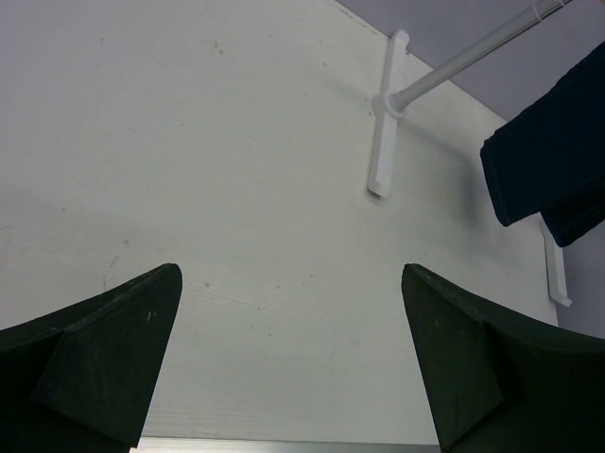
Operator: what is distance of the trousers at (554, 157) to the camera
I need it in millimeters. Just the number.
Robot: 517
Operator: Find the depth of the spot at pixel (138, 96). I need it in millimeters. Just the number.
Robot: 406
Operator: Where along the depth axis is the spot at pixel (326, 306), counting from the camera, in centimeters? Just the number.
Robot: 46.2
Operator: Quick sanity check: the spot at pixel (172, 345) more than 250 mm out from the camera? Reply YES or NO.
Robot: YES
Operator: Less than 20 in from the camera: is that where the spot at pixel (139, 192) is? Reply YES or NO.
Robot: YES
